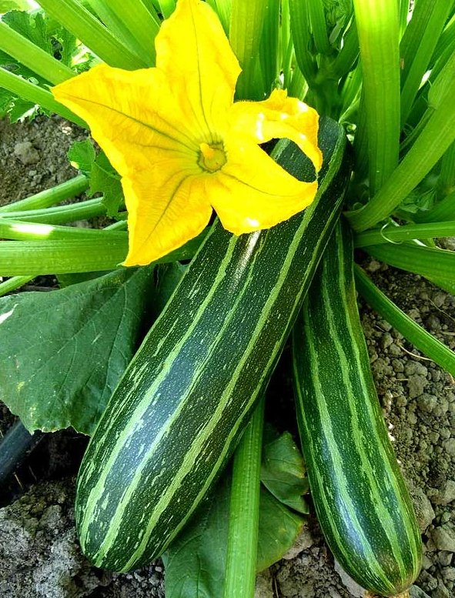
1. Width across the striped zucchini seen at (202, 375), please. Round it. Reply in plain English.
Something like 0.08 m.
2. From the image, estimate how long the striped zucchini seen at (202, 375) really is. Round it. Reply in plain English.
close to 0.30 m
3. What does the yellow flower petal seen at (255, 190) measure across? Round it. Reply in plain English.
About 0.05 m.
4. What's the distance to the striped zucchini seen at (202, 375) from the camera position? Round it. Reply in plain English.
Close to 0.56 m.
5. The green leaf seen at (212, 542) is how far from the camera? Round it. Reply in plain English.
I'd estimate 0.60 m.
